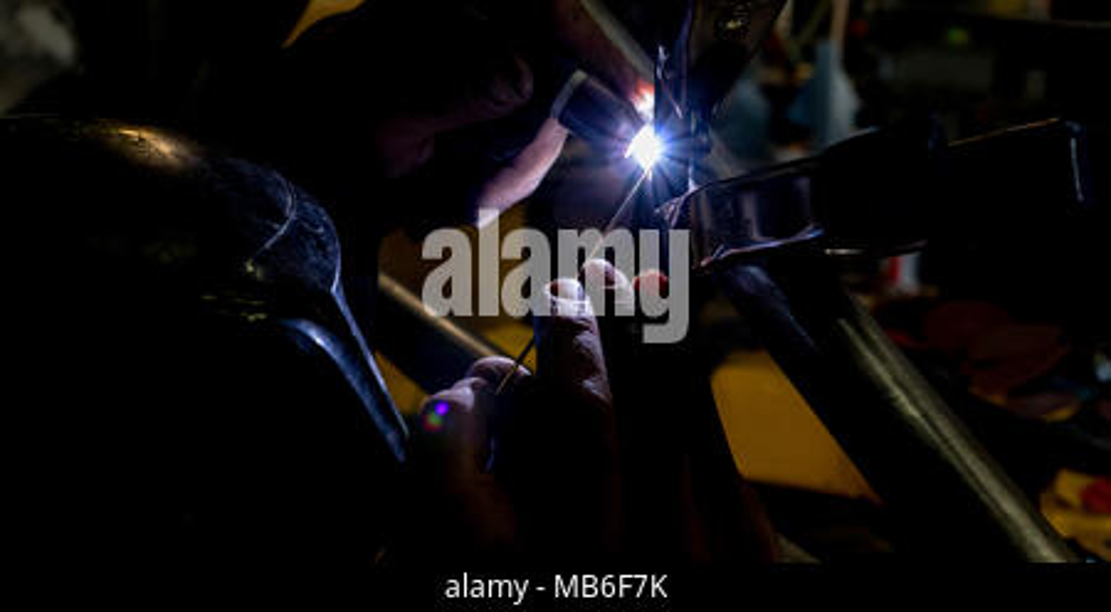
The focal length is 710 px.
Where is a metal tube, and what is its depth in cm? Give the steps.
Position in the image: (890, 420)
Edges: (744, 262), (1038, 561)
Size in pixels = √((1038 - 744)² + (561 - 262)²) = 419 px
Real size ≈ 25.0 cm
Depth = focal length × real size / size in pixels = 710 × 25.0 / 419 = 42.4 cm
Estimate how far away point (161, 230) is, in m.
0.501
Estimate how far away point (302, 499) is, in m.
0.525
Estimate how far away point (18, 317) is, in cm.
47.2
